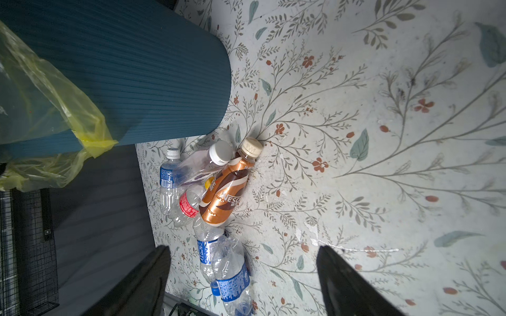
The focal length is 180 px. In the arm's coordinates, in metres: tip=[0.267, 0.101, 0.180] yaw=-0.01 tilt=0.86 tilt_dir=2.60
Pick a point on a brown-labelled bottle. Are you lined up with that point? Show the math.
Brown-labelled bottle: at (220, 200)
Spot straight below the gripper: (340, 190)
Gap right in the image ≈ -0.169 m
Gap up in the image ≈ -0.037 m
Image right, in the arm's axes = (cos(yaw), sin(yaw)) = (cos(-0.01), sin(-0.01)) = (1.000, -0.010)
Image up, in the arm's axes = (-sin(yaw), cos(yaw)) = (0.010, 1.000)
Move = gap right × image right + gap up × image up = -0.169 × (1.000, -0.010) + (-0.037) × (0.010, 1.000) = (-0.169, -0.035) m
Target = tip + move = (0.267, 0.101) + (-0.169, -0.035) = (0.098, 0.066) m
Distance to move = √((-0.169)² + (-0.035)²) = 0.173 m
Lined up (within 0.02 m)? 0.173 ≥ 0.02, so no
